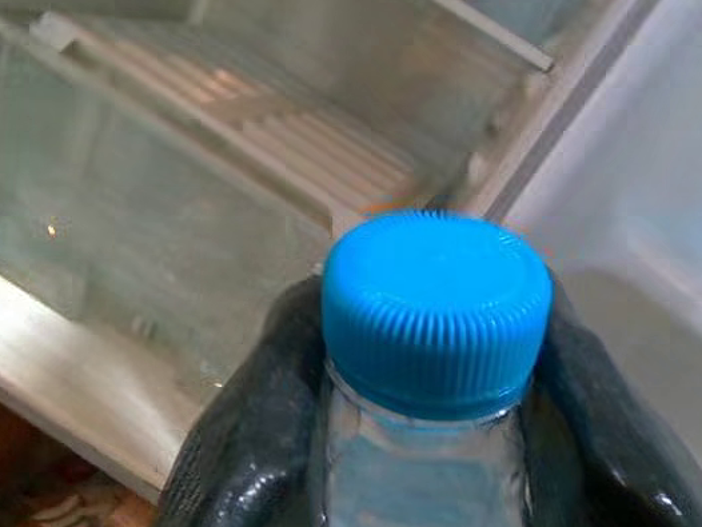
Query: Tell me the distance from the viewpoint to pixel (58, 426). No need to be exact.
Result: Depth: 425 millimeters.
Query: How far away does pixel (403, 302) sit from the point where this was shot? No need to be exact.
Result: Maybe 63 millimeters.
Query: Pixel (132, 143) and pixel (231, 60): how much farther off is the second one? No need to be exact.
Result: It's 142 millimeters deeper.
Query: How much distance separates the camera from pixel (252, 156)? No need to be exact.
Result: 393 millimeters, roughly.
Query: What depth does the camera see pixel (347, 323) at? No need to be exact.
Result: The camera is 65 millimeters from pixel (347, 323).
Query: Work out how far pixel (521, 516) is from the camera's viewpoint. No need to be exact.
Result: The depth is 80 millimeters.
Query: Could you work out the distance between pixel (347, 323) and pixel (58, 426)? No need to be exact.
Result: ~442 millimeters
